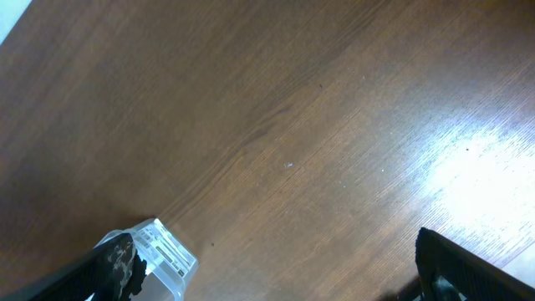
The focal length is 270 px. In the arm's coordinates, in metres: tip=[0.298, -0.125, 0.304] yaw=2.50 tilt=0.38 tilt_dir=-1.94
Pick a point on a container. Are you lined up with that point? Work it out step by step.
Container: at (163, 250)
Going straight down, the gripper lands at: (289, 160)
Offset right in the image ≈ -0.175 m
Offset up in the image ≈ -0.127 m
Image right, in the arm's axes = (cos(yaw), sin(yaw)) = (cos(2.50), sin(2.50)) = (-0.801, 0.598)
Image up, in the arm's axes = (-sin(yaw), cos(yaw)) = (-0.598, -0.801)
Move = offset right · image right + offset up · image up = -0.175 · (-0.801, 0.598) + (-0.127) · (-0.598, -0.801) = (0.216, -0.003) m
Goal = tip + move = (0.298, -0.125) + (0.216, -0.003) = (0.514, -0.128) m
Length of the move = √(0.216² + (-0.003)²) = 0.216 m
Lined up (within 0.02 m)? 0.216 ≥ 0.02, so no
